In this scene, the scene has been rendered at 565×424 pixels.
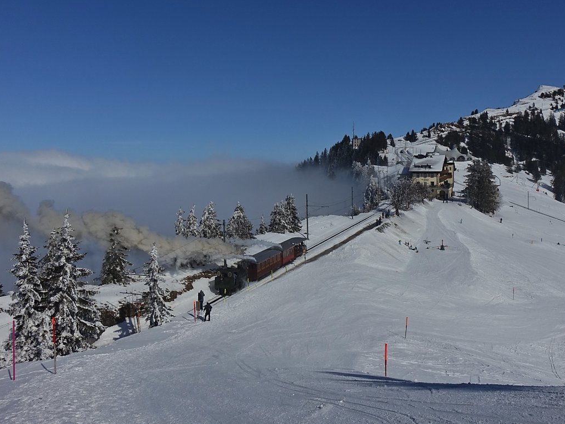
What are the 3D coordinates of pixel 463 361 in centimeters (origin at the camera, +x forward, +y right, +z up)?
(1953, 862, -713)

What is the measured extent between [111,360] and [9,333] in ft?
60.4

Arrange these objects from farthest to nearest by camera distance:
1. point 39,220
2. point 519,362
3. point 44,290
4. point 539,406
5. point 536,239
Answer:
point 536,239
point 39,220
point 44,290
point 519,362
point 539,406

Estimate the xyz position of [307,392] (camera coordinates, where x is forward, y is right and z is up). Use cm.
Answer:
(1269, 79, -560)

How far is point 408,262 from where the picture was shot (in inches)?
2096

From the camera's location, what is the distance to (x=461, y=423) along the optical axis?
8984 mm

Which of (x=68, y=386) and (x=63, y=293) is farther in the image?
(x=63, y=293)

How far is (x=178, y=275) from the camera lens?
137ft

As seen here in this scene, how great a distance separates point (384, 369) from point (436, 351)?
554cm

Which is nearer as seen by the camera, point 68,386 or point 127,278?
point 68,386

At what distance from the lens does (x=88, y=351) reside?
783 inches

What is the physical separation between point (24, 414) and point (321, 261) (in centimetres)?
3676

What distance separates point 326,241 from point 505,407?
168 feet

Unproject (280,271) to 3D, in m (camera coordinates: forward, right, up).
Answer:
(44.09, -0.24, -6.49)

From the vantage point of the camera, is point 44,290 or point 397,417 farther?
point 44,290

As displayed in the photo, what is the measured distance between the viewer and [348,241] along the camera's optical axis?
57.0 meters

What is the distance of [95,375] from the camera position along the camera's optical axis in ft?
50.8

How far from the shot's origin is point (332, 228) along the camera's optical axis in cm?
7524

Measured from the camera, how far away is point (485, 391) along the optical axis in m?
11.5

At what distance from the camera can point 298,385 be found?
1358 centimetres

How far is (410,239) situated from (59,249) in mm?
55028

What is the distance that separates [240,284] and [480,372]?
78.4ft

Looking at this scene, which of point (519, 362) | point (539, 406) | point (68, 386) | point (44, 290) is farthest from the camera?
point (44, 290)
